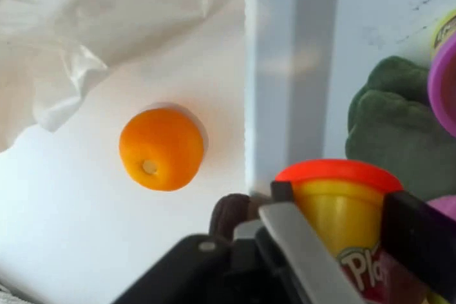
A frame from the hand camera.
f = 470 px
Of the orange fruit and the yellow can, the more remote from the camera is the orange fruit.
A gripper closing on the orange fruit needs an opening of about 7.6 cm.
